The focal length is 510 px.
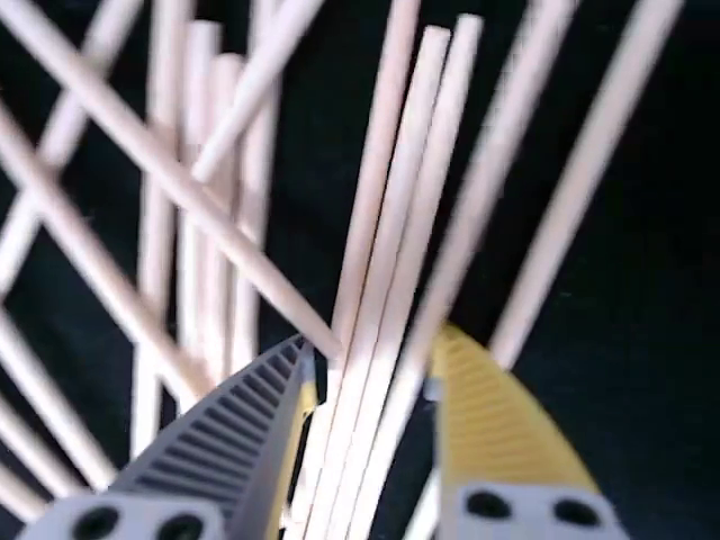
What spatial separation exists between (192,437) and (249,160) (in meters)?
0.053

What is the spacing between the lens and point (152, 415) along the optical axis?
129mm

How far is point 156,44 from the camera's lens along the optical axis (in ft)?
0.311

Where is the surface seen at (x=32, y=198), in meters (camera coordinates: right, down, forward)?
(-0.066, -0.014, 0.108)

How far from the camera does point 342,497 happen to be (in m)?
0.133

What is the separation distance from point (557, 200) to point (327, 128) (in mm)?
46

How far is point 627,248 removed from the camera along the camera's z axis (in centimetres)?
9.9

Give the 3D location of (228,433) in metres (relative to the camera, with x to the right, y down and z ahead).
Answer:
(-0.021, 0.030, 0.092)

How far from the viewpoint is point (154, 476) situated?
82 millimetres

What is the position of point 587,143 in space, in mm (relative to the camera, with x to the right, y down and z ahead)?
(44, -22, 93)

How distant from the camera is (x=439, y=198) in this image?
101mm

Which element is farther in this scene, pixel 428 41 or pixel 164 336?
pixel 164 336

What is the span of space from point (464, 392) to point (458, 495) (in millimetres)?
27

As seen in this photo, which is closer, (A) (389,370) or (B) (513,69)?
(B) (513,69)

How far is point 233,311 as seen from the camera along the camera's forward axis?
0.118 meters

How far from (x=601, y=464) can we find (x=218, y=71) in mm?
119

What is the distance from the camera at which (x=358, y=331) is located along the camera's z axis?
114mm

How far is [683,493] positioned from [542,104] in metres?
0.098

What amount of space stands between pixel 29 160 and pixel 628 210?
11.9 centimetres

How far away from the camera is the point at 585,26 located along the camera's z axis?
8.6 cm
